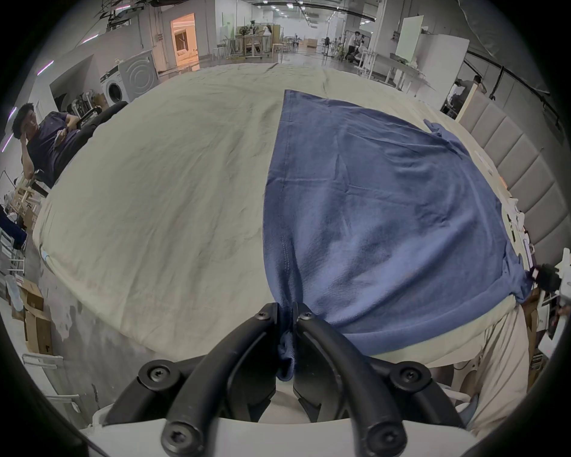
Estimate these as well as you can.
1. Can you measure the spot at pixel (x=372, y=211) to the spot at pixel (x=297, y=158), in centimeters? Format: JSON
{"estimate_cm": 11.3}
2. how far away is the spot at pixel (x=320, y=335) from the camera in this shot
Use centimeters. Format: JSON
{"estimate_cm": 6.9}
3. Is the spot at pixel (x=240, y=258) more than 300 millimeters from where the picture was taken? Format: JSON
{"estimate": false}
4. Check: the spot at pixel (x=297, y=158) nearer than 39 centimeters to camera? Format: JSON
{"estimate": true}
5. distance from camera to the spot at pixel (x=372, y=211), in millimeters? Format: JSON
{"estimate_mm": 174}
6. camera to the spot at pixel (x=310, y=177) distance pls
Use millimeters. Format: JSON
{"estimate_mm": 193}
